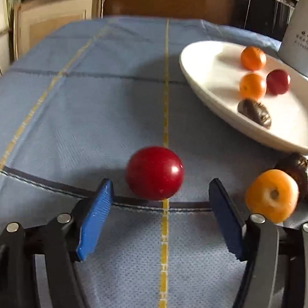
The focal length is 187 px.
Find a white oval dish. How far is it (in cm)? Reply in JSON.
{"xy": [300, 135], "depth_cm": 18.8}
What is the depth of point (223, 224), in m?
0.085
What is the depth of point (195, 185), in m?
0.145
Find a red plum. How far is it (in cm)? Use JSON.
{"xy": [154, 173], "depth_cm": 11.1}
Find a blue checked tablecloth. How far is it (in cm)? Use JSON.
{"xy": [72, 118], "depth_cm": 18.2}
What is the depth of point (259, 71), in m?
0.291
